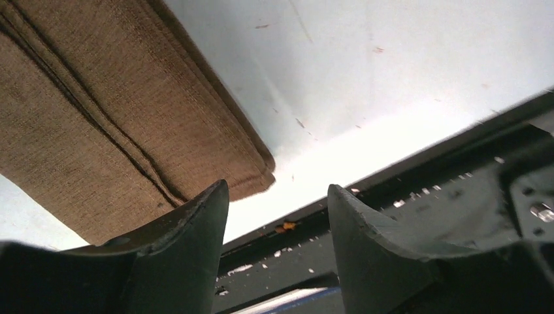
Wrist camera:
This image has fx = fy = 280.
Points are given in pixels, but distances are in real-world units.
**Measure the straight-line distance from point column 479, row 82 to point column 280, row 19.**
11.7 centimetres

**Identify whichever of point column 243, row 242 and point column 484, row 107 lies farther from the camera.**
point column 243, row 242

**Figure out whether point column 310, row 220 or point column 285, row 80 is nearer the camera.**
point column 285, row 80

**Would you say point column 479, row 82 lies more than 29 centimetres from where the camera is? (yes/no)**
no

